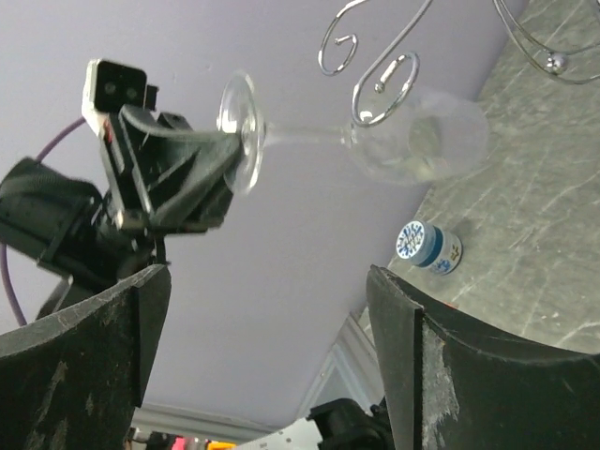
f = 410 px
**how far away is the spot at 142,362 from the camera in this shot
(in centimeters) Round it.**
Somewhere near 12 centimeters.

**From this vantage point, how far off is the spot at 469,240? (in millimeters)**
Its depth is about 589 millimeters.

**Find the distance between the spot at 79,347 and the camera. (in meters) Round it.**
Estimated at 0.08 meters.

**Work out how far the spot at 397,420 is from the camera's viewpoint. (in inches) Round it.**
Roughly 4 inches.

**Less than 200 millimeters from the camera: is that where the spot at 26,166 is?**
No

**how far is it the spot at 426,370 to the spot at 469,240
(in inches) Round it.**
I get 21 inches.

